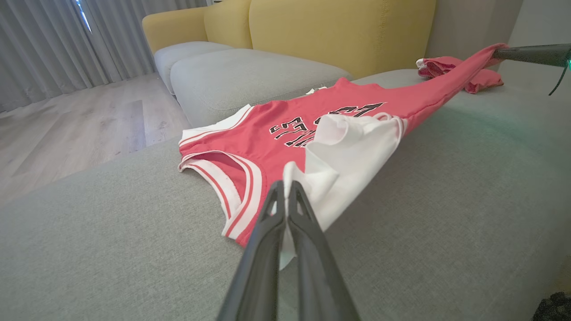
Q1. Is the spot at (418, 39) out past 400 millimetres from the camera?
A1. yes

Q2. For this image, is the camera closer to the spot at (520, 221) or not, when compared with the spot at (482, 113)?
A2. yes

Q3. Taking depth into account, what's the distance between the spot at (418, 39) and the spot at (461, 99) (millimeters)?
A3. 543 millimetres

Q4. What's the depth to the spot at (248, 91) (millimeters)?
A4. 670 millimetres

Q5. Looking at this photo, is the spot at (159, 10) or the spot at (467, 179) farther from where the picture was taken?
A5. the spot at (159, 10)

